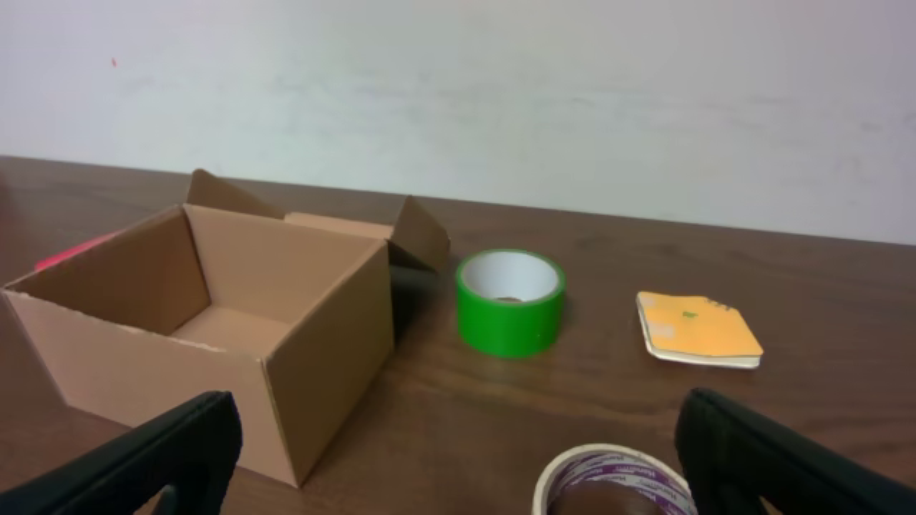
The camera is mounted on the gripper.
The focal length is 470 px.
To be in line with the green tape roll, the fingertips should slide five centimetres right.
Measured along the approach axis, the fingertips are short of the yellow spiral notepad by twenty-three centimetres.
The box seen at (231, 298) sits thirty-seven centimetres from the gripper's fingertips.
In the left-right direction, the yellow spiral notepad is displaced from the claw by nineteen centimetres right.
